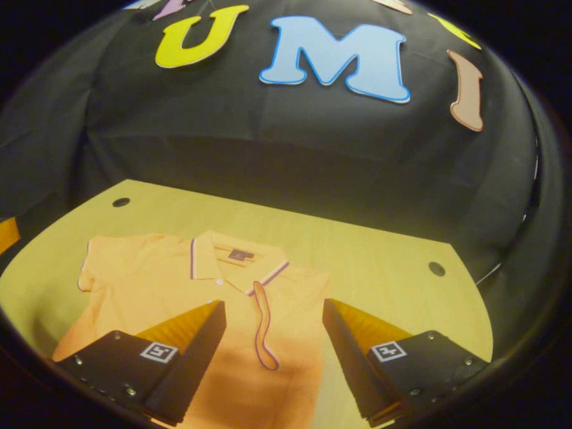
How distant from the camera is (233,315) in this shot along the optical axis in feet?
0.76

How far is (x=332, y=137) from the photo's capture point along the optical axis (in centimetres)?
41.8

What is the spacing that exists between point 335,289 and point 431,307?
8.05 inches

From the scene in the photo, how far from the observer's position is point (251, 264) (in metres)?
0.32

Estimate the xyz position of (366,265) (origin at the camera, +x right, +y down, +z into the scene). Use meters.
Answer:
(0.161, 0.114, 0.364)

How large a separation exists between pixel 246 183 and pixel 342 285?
360 millimetres

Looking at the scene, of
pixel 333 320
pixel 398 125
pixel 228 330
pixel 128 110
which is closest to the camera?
pixel 333 320

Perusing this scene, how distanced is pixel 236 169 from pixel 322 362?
0.49m

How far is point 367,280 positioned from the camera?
0.33 m

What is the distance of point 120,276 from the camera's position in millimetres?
230

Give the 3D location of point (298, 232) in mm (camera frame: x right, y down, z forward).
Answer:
(27, 45, 440)

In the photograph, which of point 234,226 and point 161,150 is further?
point 161,150

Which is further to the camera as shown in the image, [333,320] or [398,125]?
[398,125]

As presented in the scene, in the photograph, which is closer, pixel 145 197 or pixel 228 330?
pixel 228 330

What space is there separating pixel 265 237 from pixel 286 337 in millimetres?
239

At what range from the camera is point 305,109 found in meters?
0.40

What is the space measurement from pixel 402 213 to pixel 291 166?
1.086ft

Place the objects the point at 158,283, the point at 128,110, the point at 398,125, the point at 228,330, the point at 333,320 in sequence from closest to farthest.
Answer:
1. the point at 333,320
2. the point at 228,330
3. the point at 158,283
4. the point at 398,125
5. the point at 128,110

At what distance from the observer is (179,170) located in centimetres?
51.4

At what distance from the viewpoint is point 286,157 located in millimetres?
459

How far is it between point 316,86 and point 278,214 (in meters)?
0.37

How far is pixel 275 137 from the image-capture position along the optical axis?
1.440 feet

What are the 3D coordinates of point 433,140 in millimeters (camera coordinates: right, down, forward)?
(371, -210, 368)
